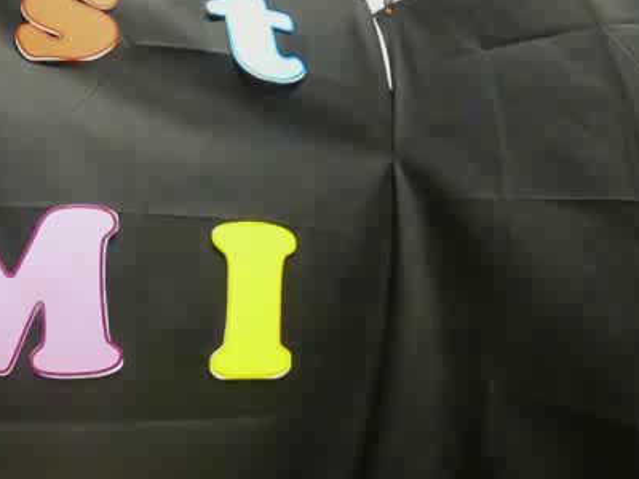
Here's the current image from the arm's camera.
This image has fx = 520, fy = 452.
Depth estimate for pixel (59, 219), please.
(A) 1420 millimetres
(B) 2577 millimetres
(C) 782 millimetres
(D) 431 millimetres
C
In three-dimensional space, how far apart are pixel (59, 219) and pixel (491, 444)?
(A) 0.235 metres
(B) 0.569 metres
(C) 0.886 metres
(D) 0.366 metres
C
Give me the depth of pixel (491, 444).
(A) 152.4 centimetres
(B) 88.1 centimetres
B
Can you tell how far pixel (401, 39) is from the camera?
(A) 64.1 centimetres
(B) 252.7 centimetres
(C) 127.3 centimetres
C
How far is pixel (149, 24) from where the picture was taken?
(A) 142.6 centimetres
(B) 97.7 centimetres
B
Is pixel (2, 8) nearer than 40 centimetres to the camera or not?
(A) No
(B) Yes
A
